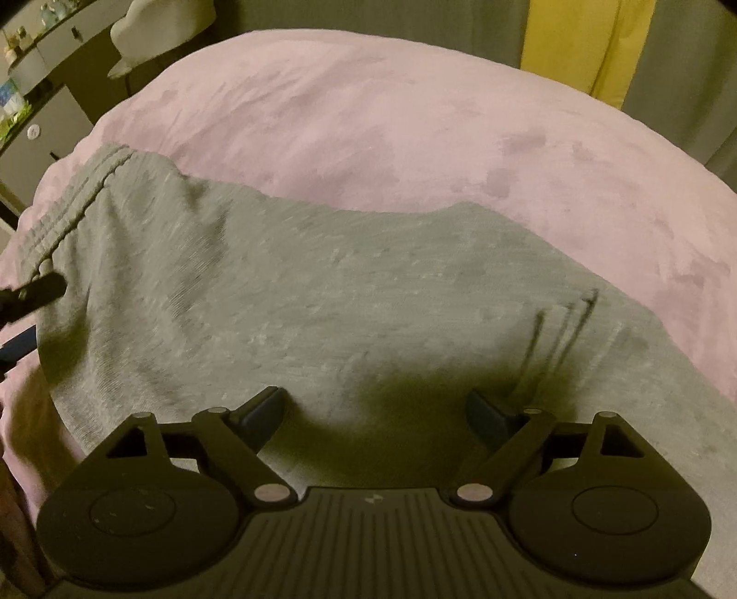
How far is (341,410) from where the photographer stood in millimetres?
158

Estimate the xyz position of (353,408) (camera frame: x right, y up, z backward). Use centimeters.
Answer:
(-1.0, -4.4, -15.8)

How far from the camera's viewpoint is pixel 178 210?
0.701 ft

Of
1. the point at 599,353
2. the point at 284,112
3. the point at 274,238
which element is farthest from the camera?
the point at 284,112

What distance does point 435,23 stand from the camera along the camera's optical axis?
0.777 meters

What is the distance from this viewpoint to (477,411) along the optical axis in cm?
11.9

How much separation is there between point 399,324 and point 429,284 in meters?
0.027

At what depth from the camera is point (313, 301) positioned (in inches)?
7.12

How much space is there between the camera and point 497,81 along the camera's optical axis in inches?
11.18

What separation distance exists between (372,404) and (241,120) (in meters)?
0.311

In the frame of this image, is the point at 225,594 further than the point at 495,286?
No

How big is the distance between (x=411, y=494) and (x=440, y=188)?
0.216m

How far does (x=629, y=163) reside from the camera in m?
0.222

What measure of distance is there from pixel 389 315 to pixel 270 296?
0.067m

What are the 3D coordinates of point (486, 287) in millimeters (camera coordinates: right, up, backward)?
(58, 15, -171)

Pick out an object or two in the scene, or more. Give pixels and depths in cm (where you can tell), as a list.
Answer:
- ribbed waistband (69, 202)
- pink blanket (368, 124): 26.5 cm

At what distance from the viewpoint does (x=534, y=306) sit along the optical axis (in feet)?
0.539

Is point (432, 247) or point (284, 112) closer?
point (432, 247)
